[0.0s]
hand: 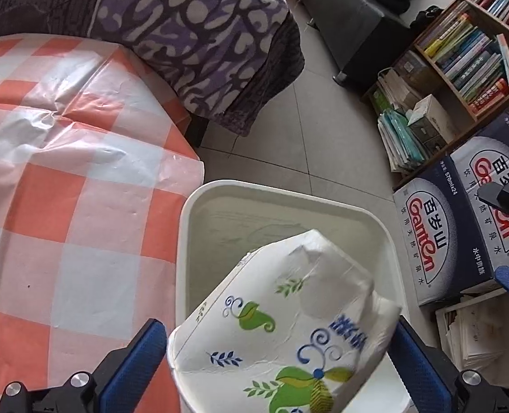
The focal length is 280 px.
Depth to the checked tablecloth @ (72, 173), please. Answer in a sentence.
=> Seen from the camera, the checked tablecloth @ (72, 173) lies at a depth of 0.196 meters.
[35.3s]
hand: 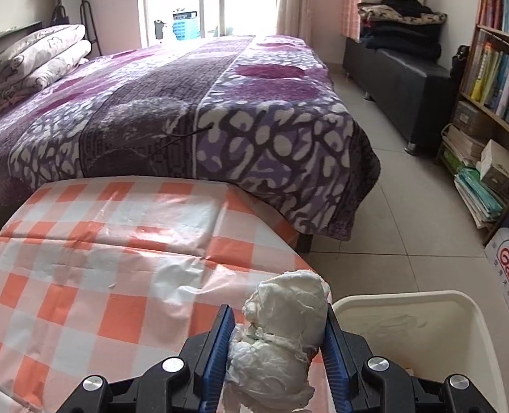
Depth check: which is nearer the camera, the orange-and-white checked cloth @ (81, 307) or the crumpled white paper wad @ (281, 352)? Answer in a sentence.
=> Comparing the orange-and-white checked cloth @ (81, 307) and the crumpled white paper wad @ (281, 352), the smaller distance from the camera belongs to the crumpled white paper wad.
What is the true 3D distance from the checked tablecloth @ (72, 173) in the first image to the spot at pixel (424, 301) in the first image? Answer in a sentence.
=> distance from the checked tablecloth @ (72, 173) in the first image to the spot at pixel (424, 301) in the first image is roughly 0.762 meters
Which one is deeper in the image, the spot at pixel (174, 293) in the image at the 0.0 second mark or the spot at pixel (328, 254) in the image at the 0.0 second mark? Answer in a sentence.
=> Comparing the spot at pixel (328, 254) in the image at the 0.0 second mark with the spot at pixel (174, 293) in the image at the 0.0 second mark, the object at greater depth is the spot at pixel (174, 293) in the image at the 0.0 second mark.
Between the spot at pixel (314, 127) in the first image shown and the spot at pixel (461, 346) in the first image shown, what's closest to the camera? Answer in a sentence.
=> In the comparison between the spot at pixel (314, 127) in the first image shown and the spot at pixel (461, 346) in the first image shown, the closer to the camera is the spot at pixel (461, 346) in the first image shown.
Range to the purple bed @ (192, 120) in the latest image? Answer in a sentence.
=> The camera depth at the purple bed @ (192, 120) in the latest image is 0.463 meters.
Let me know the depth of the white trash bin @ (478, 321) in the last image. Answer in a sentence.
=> The depth of the white trash bin @ (478, 321) in the last image is 0.239 meters.
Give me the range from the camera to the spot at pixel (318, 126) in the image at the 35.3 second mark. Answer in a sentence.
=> Relative to the camera, the spot at pixel (318, 126) in the image at the 35.3 second mark sits at a depth of 0.445 meters.
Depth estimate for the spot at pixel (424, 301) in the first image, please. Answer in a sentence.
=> Relative to the camera, the spot at pixel (424, 301) in the first image sits at a depth of 0.588 meters.
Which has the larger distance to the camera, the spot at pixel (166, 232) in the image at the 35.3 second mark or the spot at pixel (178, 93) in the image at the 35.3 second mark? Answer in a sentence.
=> Of the spot at pixel (166, 232) in the image at the 35.3 second mark and the spot at pixel (178, 93) in the image at the 35.3 second mark, the one sitting further away is the spot at pixel (178, 93) in the image at the 35.3 second mark.
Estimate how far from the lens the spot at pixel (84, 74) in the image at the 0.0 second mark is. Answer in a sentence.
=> The distance between the lens and the spot at pixel (84, 74) in the image at the 0.0 second mark is 0.249 meters.
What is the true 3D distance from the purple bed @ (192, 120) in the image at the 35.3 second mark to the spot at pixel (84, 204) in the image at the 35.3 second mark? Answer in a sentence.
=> The Euclidean distance from the purple bed @ (192, 120) in the image at the 35.3 second mark to the spot at pixel (84, 204) in the image at the 35.3 second mark measures 0.236 meters.
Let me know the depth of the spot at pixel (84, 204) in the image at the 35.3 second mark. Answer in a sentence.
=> The spot at pixel (84, 204) in the image at the 35.3 second mark sits 0.409 meters from the camera.
